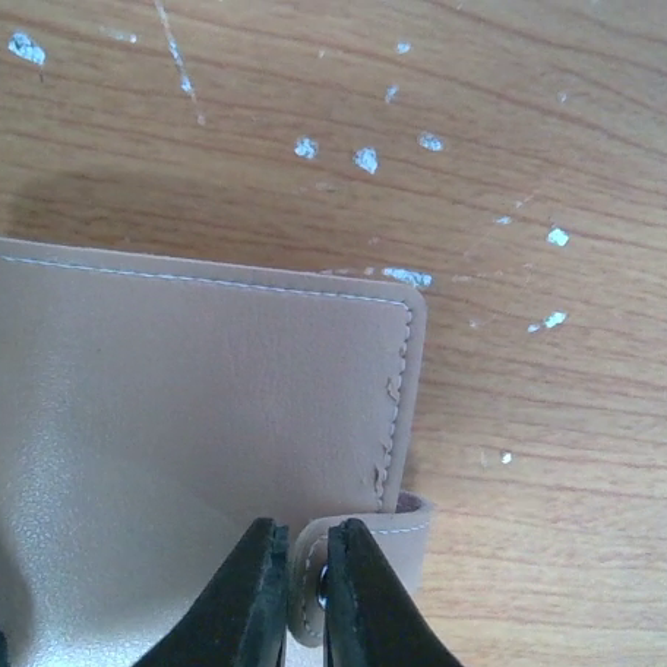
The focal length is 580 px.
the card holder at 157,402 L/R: left
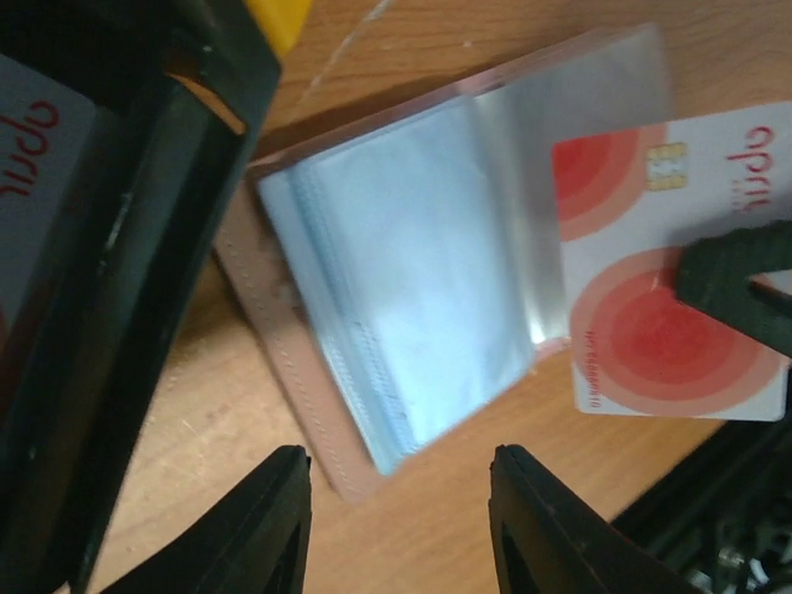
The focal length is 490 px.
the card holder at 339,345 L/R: left
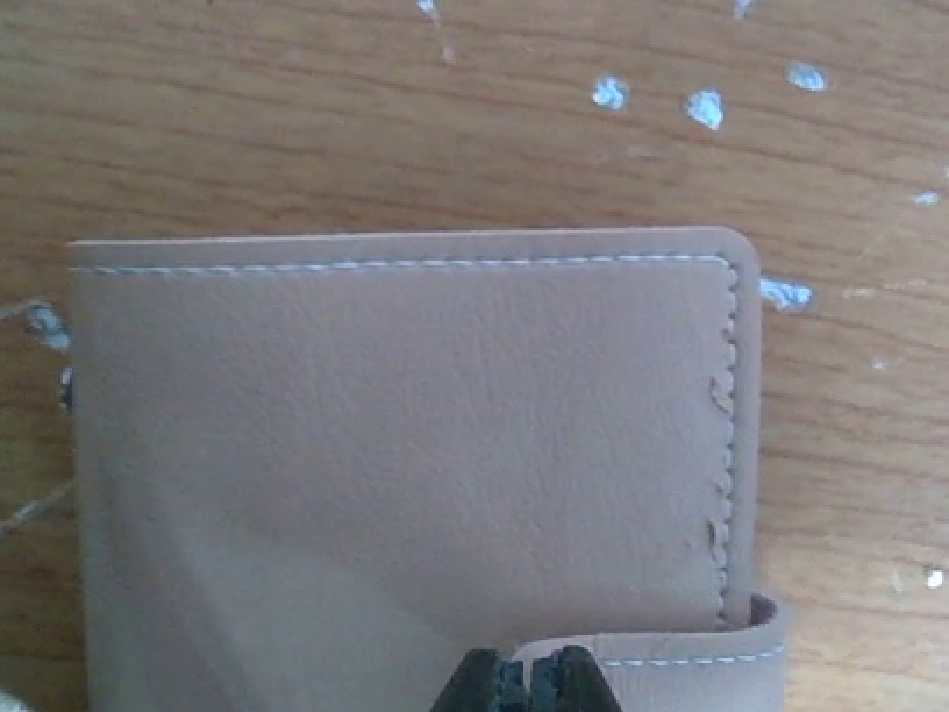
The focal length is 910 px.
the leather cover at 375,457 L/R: left
